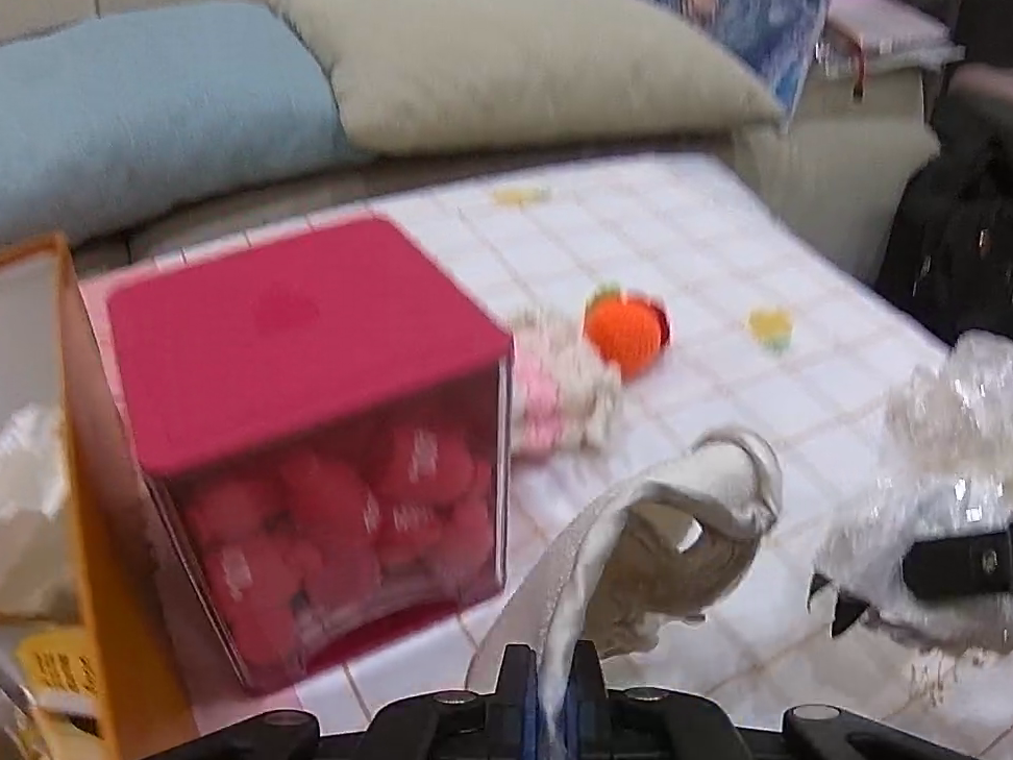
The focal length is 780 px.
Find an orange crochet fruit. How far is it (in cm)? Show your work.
Pixel: (626, 327)
Opposite edges: (596, 295), (657, 357)
Size in the image = √((657 − 596)² + (357 − 295)²) = 87 px
Physical size ≈ 4.7 cm
Depth = focal length × physical size ÷ size in the image = 780 × 4.7 ÷ 87 = 42.1 cm
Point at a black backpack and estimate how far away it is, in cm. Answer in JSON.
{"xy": [962, 258], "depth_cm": 83.1}
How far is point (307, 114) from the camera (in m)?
0.560
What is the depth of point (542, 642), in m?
0.132
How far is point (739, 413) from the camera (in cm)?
40.8
